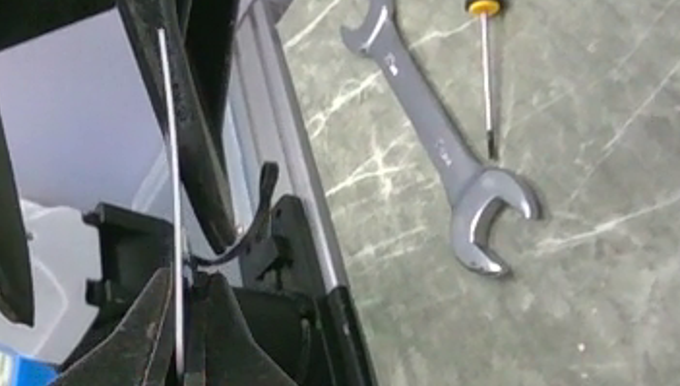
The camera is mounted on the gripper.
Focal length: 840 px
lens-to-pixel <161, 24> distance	0.145 meters.
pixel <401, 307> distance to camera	0.442 meters.
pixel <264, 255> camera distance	0.532 meters.
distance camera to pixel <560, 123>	0.382 meters.
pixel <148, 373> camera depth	0.093 meters.
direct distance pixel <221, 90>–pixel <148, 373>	0.096 meters.
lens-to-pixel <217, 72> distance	0.181 meters.
